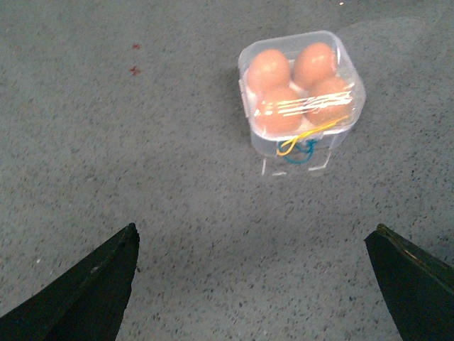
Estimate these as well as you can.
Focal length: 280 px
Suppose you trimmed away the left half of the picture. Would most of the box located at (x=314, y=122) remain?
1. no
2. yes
2
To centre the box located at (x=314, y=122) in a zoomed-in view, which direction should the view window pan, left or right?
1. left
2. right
2
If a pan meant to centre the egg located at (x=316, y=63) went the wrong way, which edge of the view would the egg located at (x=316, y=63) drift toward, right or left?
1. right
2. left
1
